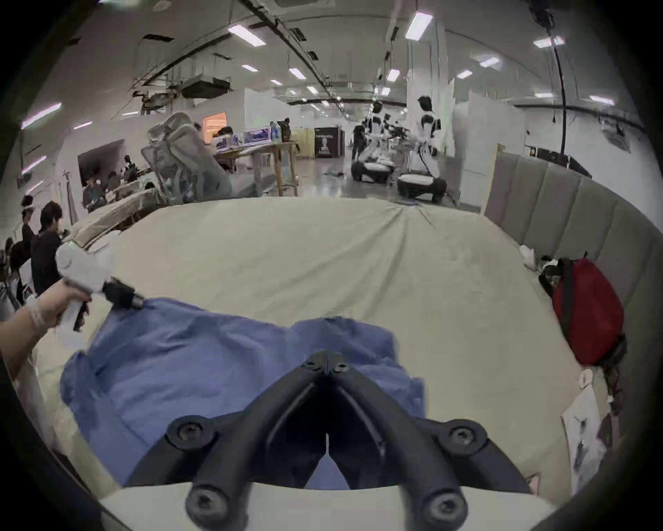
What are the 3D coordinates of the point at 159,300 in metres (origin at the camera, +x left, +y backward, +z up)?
(0.353, -0.297, -0.072)

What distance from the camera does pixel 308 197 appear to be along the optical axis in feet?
2.843

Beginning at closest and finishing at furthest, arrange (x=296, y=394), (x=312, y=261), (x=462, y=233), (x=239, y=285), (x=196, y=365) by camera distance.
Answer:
(x=296, y=394)
(x=196, y=365)
(x=239, y=285)
(x=312, y=261)
(x=462, y=233)

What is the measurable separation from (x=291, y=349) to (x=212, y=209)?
2.826 ft

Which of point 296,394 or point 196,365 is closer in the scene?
point 296,394

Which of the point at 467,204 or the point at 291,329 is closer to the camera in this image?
the point at 291,329

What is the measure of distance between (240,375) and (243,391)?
0.96 inches

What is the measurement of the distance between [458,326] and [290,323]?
0.935 feet

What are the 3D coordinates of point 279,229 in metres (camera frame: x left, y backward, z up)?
(0.160, -0.582, 0.111)

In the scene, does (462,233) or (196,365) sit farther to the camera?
(462,233)

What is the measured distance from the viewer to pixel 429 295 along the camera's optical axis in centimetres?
34.7

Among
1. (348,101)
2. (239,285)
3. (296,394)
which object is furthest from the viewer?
(348,101)

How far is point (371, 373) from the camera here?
21.0 cm

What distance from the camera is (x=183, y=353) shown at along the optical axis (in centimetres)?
21.5

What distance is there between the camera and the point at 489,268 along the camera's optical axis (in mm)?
419

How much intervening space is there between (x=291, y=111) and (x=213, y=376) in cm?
802.0

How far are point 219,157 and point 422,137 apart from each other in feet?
8.009

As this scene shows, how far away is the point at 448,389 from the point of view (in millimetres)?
199

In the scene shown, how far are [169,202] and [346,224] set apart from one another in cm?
174.3

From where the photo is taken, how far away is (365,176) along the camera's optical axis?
3.308m

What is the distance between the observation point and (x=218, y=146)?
5.622 ft

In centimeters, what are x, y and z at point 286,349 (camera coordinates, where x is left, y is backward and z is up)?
(5.7, -23.1, -10.6)

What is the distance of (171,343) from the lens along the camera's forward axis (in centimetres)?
22.6
